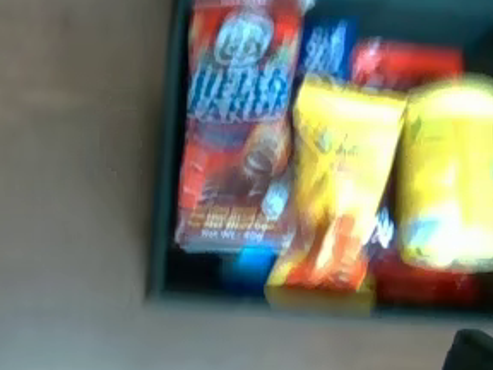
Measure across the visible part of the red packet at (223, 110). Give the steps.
Real size ~ 5.2 cm
Opposite edges: (187, 107), (287, 117)
Apparent size = sqrt((287 - 187)**2 + (117 - 107)**2) = 100 px
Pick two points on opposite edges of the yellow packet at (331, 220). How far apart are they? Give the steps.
Real size ~ 11.6 cm
Opposite edges: (318, 305), (352, 88)
Apparent size = sqrt((352 - 318)**2 + (305 - 88)**2) = 220 px
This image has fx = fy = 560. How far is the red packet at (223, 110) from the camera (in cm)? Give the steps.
Distance from the camera = focal length * real size / apparent size = 560 * 5.2 / 100 = 29.1 cm
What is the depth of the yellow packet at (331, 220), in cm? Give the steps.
Distance from the camera = focal length * real size / apparent size = 560 * 11.6 / 220 = 29.5 cm
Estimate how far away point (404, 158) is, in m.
0.30
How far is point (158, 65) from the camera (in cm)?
38.1
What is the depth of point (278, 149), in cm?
28.0
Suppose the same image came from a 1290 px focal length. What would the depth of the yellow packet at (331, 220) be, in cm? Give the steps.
Distance from the camera = focal length * real size / apparent size = 1290 * 11.6 / 220 = 68.0 cm
